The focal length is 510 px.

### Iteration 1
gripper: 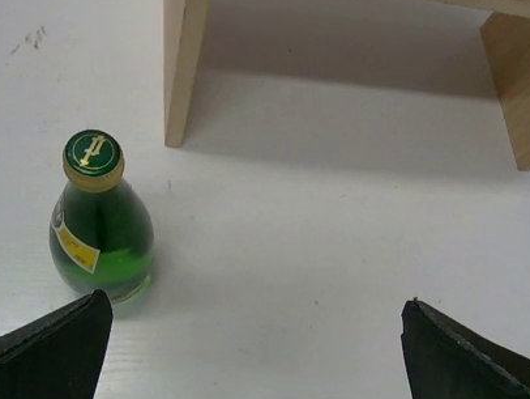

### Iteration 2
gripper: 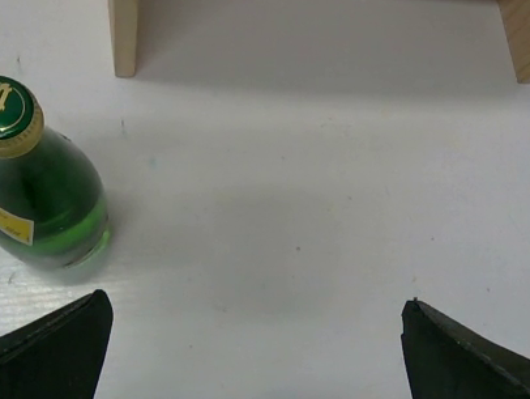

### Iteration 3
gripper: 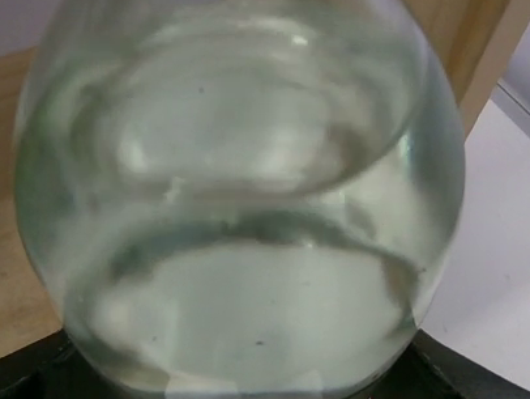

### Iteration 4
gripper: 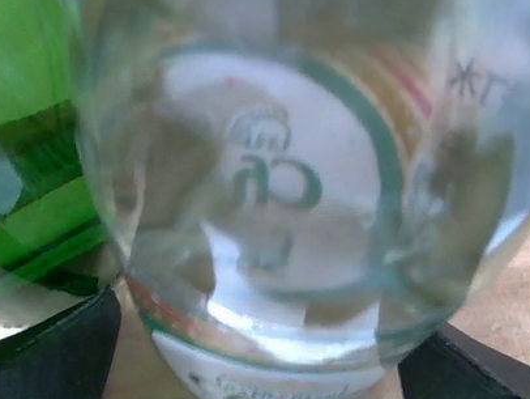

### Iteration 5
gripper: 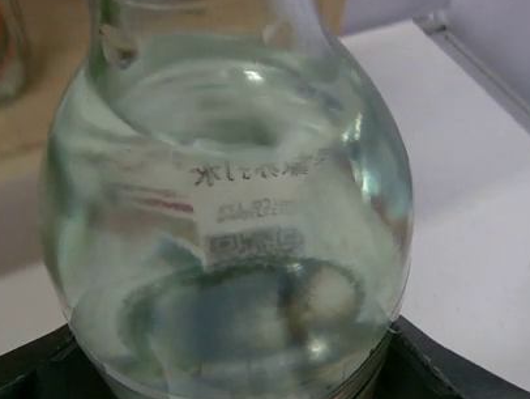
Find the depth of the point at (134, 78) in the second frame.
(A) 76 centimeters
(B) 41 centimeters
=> B
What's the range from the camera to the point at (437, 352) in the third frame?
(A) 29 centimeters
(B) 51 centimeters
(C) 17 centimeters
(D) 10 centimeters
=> D
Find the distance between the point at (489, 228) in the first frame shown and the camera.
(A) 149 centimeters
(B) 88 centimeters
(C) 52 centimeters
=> C
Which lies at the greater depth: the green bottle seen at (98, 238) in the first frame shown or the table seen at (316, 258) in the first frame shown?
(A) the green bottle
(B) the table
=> B
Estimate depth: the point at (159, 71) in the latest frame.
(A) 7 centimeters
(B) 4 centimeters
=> A
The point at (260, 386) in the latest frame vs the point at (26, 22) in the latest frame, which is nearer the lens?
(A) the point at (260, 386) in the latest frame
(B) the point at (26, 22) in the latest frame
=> A
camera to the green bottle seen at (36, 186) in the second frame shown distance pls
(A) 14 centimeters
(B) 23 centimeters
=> B
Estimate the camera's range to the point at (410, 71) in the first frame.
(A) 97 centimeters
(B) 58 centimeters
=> B
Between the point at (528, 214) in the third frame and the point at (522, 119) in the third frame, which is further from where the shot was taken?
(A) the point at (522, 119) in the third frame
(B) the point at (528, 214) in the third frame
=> A
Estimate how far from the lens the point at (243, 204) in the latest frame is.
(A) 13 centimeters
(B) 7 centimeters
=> B
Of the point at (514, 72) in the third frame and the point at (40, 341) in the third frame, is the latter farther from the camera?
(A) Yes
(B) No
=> B
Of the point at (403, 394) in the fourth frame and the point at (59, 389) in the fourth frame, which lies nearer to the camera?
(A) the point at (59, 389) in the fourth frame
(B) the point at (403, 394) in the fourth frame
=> A
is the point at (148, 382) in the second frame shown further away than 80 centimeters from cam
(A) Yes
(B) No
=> B
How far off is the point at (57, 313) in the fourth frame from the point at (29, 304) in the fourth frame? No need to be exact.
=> 1 centimeter
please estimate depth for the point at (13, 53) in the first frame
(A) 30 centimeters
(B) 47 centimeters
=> B
